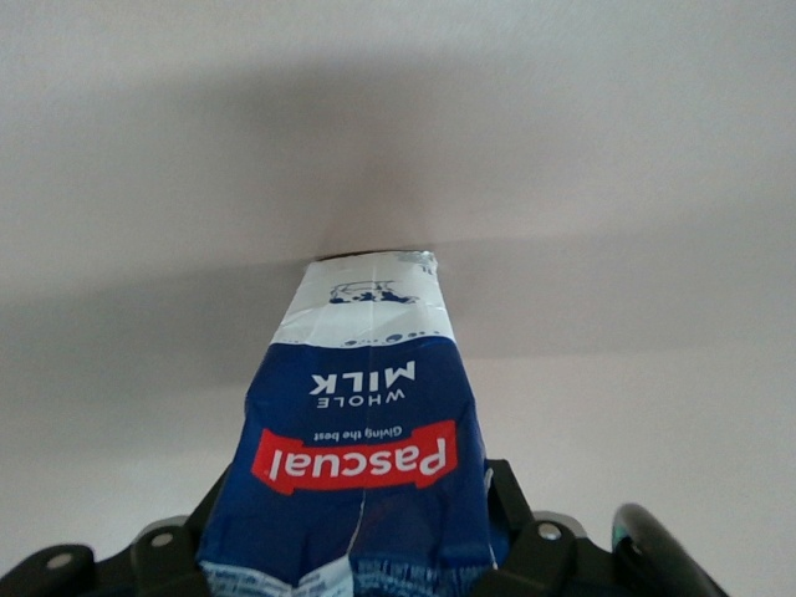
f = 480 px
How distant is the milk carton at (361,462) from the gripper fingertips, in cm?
4.8
